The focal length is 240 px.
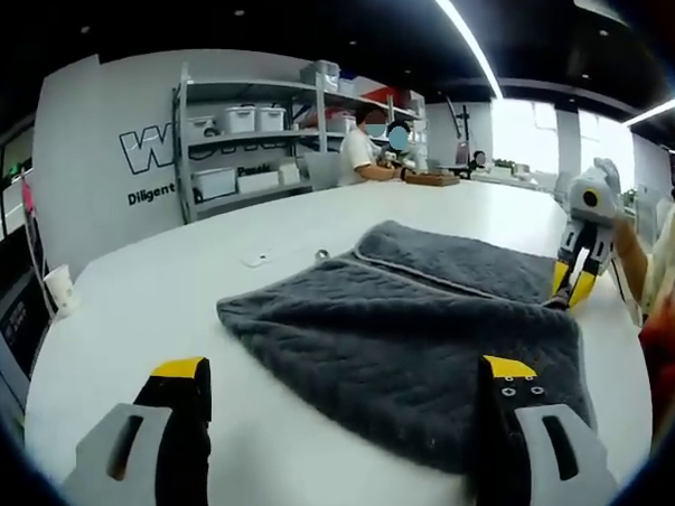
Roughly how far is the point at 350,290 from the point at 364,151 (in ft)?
4.856

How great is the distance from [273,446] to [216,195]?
2.289 metres

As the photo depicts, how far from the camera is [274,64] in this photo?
2.336 m

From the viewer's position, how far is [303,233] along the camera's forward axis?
19.86 inches

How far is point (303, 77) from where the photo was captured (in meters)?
2.425

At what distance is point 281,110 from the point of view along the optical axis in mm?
1999

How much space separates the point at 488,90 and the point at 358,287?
6.122m

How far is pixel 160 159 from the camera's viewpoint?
1761mm

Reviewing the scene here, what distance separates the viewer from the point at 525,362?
12.7 cm

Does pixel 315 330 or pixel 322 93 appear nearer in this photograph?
pixel 315 330

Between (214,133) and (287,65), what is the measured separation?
179.3 centimetres

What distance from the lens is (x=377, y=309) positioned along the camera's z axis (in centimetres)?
19.3

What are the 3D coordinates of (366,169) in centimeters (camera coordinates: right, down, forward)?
(19.4, -56.1, 152.0)

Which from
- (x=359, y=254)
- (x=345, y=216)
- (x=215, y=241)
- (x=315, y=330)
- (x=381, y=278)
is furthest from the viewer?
(x=345, y=216)

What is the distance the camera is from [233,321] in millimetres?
204

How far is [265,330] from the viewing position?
0.190 metres

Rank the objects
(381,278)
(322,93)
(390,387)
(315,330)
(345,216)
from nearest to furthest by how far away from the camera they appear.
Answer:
(390,387) → (315,330) → (381,278) → (345,216) → (322,93)

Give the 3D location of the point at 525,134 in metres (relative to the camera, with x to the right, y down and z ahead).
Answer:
(4.342, -2.766, 3.670)

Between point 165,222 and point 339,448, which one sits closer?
point 339,448

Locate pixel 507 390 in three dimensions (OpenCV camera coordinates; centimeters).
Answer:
(6.8, 5.5, 6.5)

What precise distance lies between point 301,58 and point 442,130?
4.103 meters

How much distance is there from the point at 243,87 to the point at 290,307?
8.193 feet

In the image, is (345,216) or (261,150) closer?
(345,216)
